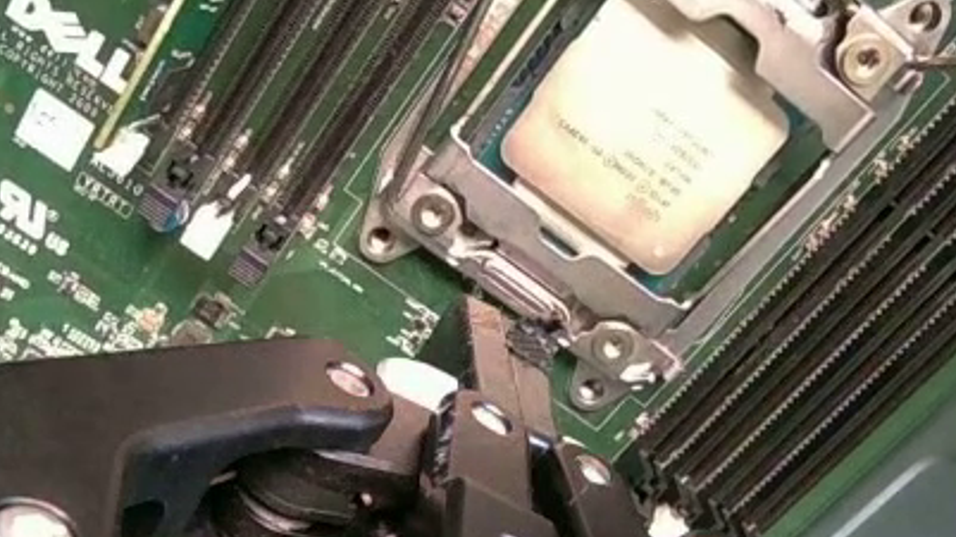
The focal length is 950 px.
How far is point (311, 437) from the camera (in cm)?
10.8
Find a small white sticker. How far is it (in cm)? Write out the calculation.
Position in the image: (51, 130)
Edge pixels: (24, 112), (84, 146)
Span in the image = sqrt((84 - 24)^2 + (146 - 112)^2) = 69 px
True span: about 1.4 cm
Distance = focal length * true span / span in the image = 950 * 1.4 / 69 = 19.3 cm
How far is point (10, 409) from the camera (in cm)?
8.1
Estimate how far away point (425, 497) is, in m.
0.109
